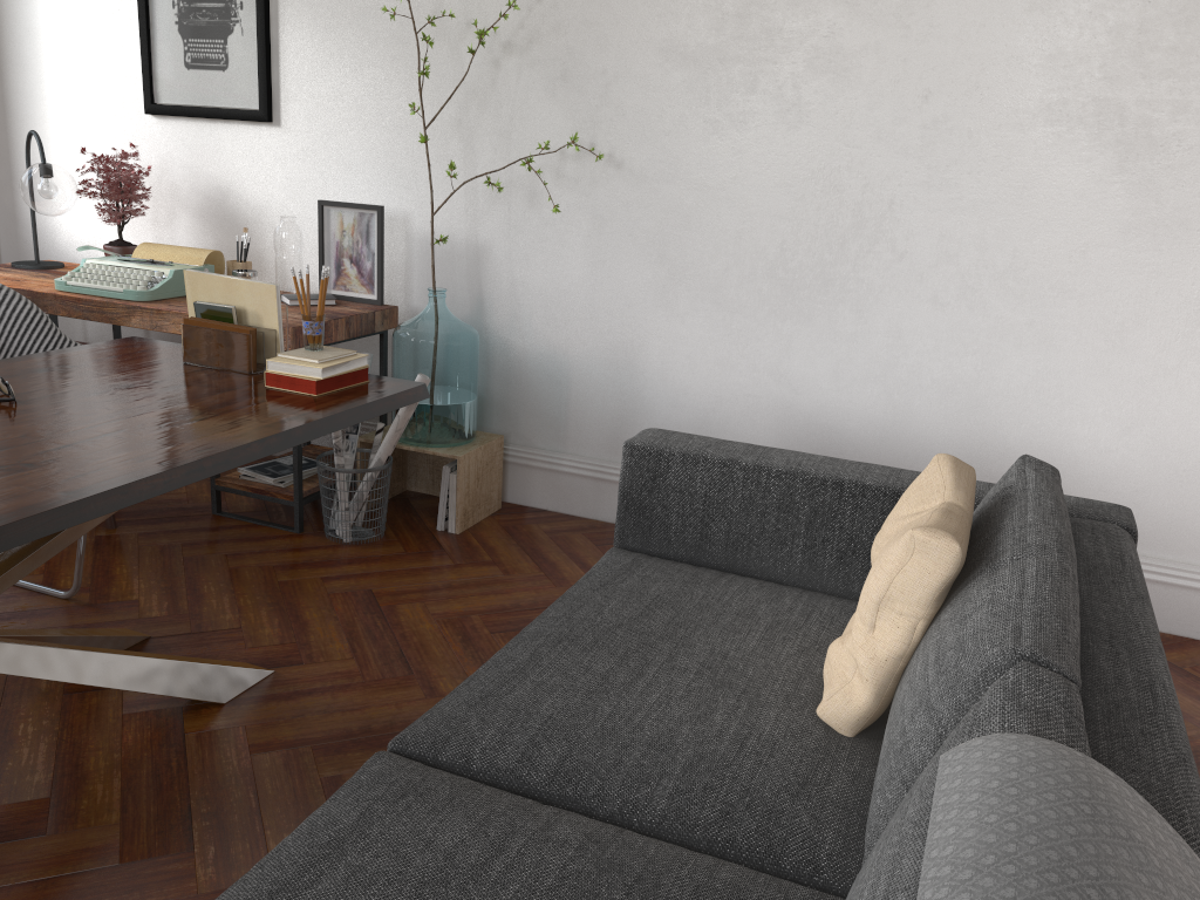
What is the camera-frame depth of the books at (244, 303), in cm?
280.6
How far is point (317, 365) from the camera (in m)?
2.624
